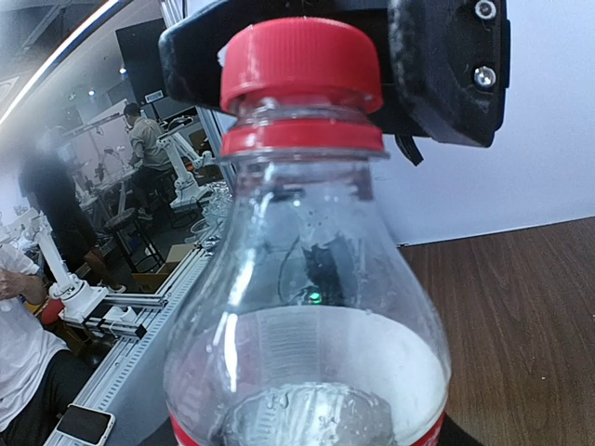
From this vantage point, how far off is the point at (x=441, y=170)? 61.6 centimetres.
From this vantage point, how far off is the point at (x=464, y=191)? 62.5 centimetres.
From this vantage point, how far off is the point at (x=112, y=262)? 283.9 centimetres.
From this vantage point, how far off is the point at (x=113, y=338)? 69.7 centimetres.
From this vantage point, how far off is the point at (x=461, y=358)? 39.3 centimetres.
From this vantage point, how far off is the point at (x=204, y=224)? 107.6 centimetres.
